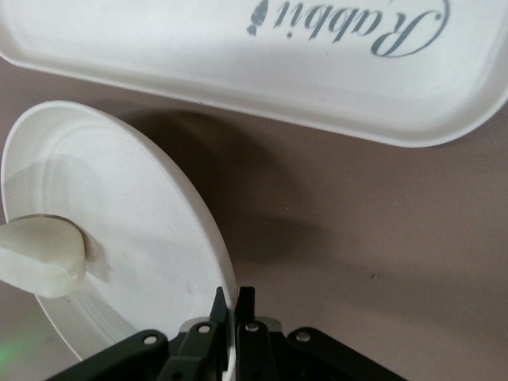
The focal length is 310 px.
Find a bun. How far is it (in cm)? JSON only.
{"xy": [40, 255], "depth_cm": 19.2}
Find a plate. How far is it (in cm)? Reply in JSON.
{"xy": [120, 247], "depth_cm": 21.1}
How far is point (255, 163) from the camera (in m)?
0.18
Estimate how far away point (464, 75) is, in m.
0.13
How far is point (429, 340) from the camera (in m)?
0.18
